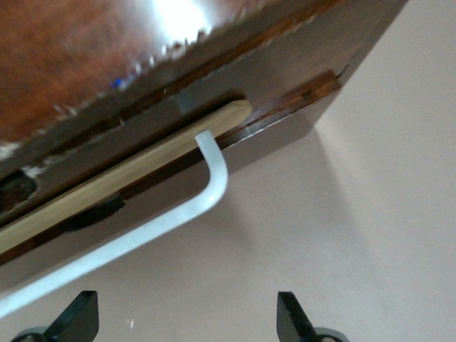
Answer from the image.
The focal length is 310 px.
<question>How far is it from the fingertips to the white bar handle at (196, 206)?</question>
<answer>6.7 cm.</answer>
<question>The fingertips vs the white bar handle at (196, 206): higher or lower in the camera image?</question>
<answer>Lower.</answer>
